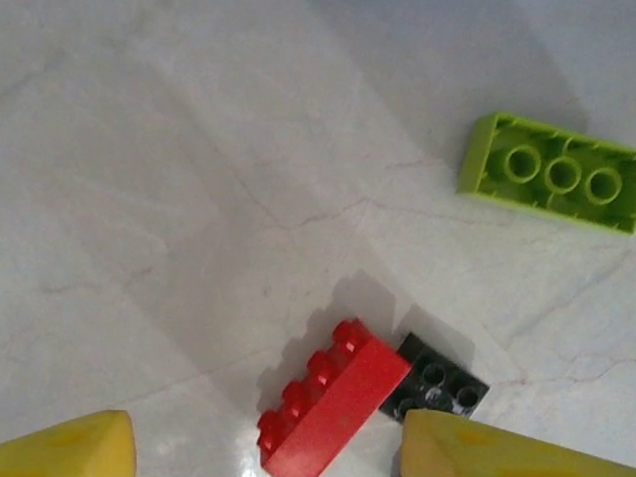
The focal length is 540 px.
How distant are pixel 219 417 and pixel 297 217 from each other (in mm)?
90

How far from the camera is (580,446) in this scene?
0.242m

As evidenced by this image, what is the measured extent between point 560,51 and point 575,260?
8.6 centimetres

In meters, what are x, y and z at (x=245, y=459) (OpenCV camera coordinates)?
(-0.031, 0.094, 0.224)

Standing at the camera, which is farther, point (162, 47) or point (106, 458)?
point (162, 47)

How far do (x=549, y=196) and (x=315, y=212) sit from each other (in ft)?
0.292

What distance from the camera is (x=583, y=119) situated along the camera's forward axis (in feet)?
0.755

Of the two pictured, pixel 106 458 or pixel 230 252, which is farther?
pixel 230 252

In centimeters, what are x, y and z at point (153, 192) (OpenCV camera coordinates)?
(-6.6, -1.9, 21.1)

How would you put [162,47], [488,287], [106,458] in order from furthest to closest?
[488,287], [162,47], [106,458]

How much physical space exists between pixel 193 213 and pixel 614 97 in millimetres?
179

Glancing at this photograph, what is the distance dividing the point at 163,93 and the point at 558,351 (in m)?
0.196

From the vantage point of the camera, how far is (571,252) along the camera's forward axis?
0.234 meters

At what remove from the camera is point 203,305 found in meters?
0.217

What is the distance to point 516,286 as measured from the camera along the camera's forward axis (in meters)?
0.232

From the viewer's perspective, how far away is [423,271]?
0.227m

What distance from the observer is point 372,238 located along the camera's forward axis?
0.733 feet

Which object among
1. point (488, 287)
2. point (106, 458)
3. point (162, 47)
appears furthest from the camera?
point (488, 287)

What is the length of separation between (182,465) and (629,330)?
0.198 meters

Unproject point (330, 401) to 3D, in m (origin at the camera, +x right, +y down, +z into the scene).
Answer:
(0.004, 0.059, 0.195)

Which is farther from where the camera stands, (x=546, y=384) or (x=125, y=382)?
(x=546, y=384)

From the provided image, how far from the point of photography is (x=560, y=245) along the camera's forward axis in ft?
0.765

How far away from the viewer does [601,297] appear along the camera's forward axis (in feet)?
0.778
